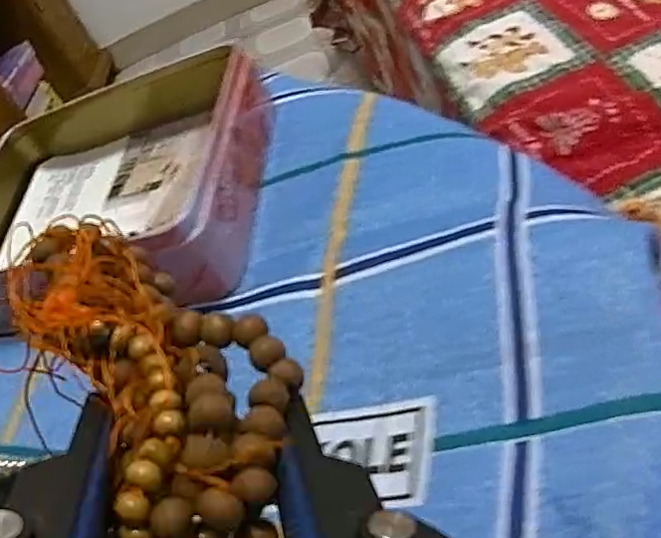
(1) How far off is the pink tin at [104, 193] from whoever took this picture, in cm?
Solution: Along the camera's viewing axis, the pink tin at [104, 193] is 36.8cm out.
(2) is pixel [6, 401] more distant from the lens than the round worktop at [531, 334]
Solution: Yes.
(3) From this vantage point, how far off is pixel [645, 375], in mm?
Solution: In this image, the depth of pixel [645, 375] is roughly 160mm.
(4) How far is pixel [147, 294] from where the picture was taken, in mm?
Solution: The camera is separated from pixel [147, 294] by 117mm.
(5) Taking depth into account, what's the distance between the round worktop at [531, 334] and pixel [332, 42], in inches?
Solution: The straight-line distance between the round worktop at [531, 334] and pixel [332, 42] is 61.8in.
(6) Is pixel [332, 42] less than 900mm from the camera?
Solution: No.
